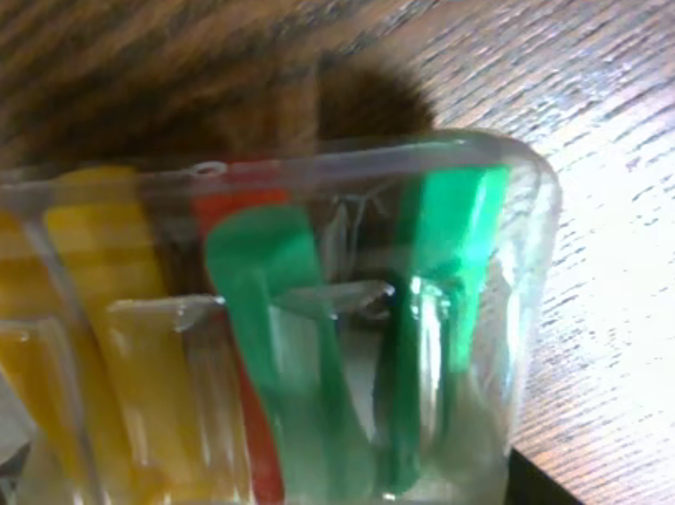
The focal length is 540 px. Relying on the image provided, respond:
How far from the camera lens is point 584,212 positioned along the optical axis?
85mm

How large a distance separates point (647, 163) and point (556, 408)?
4.5 cm

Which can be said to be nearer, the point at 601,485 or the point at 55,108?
the point at 55,108

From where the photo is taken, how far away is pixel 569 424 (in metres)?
0.105

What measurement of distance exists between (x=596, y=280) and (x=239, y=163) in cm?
5.9

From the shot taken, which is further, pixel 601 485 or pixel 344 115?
pixel 601 485

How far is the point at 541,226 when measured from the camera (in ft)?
0.278

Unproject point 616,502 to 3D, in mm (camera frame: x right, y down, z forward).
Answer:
(55, 50, 116)

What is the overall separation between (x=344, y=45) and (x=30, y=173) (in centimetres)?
4.6

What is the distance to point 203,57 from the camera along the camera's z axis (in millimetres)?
67

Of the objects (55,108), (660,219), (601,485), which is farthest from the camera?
(601,485)

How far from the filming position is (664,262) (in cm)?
9.1

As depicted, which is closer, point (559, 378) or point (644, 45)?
point (644, 45)

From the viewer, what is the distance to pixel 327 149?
75 mm

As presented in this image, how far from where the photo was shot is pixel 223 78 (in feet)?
0.226

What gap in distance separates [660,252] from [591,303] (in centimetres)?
1.2

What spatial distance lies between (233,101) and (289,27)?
0.012m

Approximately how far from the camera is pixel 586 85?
76 millimetres

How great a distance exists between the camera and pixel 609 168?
82 mm

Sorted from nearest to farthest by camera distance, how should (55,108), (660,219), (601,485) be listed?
(55,108) → (660,219) → (601,485)

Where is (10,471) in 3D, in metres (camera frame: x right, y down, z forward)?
(-0.043, 0.029, 0.065)

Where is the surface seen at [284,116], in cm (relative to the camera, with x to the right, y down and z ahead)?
(-0.7, -1.8, 7.2)
